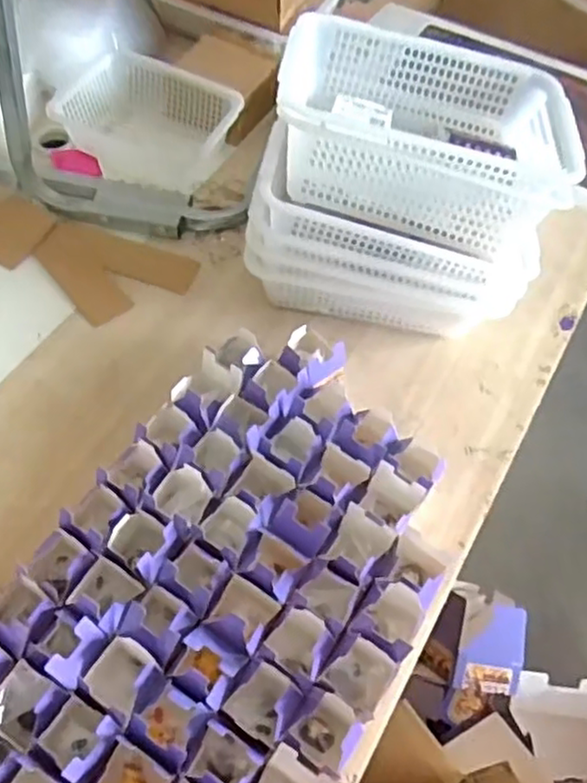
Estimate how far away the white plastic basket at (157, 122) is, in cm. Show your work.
Edge pixels: (55, 93), (223, 159)
Physical size: about 29.0 cm
Size in the image = sqrt((223 - 55)^2 + (159 - 93)^2) = 180 px
Focal length: about 690 px
Depth = focal length * physical size / size in the image = 690 * 29.0 / 180 = 111.2 cm
